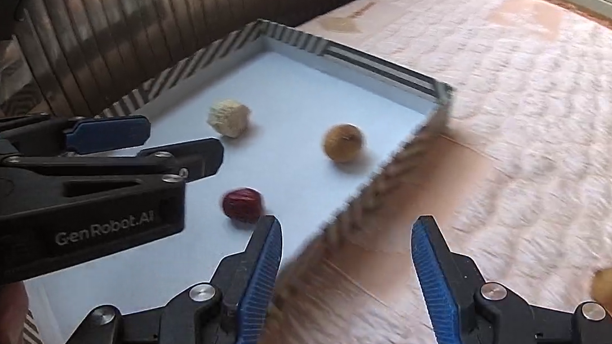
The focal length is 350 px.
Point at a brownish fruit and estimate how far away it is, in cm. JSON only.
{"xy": [342, 142], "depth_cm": 22.6}
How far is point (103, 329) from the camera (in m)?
0.055
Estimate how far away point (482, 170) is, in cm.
23.2
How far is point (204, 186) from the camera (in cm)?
23.2
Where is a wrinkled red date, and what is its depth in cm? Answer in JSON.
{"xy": [242, 204], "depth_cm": 20.2}
